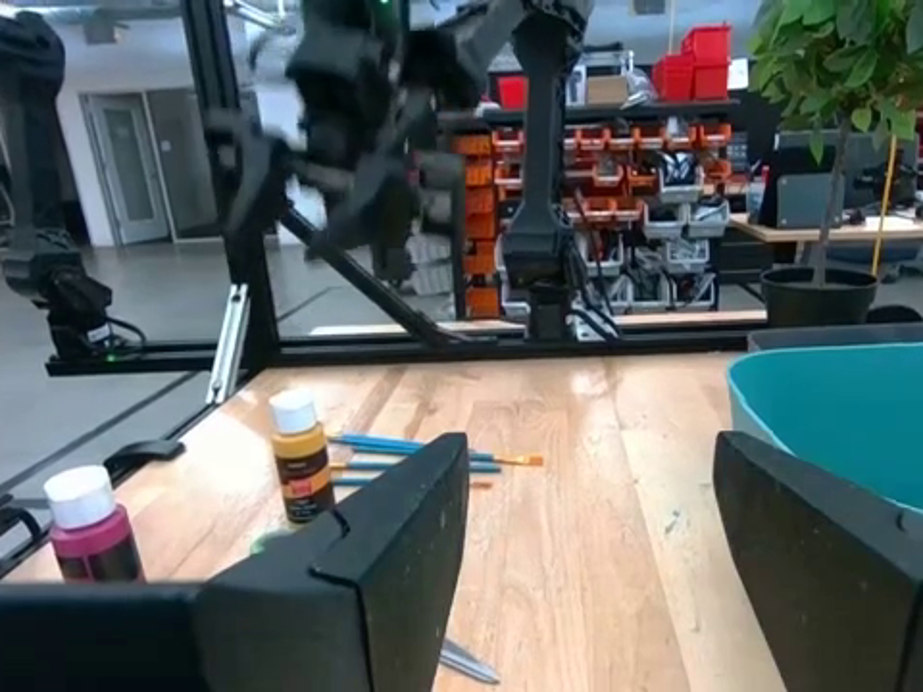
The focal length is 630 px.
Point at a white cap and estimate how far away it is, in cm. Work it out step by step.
Pixel: (79, 487)
Opposite edges: (72, 470), (89, 526)
Apparent size = √((89 − 72)² + (526 − 470)²) = 59 px
Actual size ≈ 2.5 cm
Depth = focal length × actual size ÷ apparent size = 630 × 2.5 ÷ 59 = 26.7 cm
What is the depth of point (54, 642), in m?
0.036
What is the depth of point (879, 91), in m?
0.577
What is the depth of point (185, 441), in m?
0.568
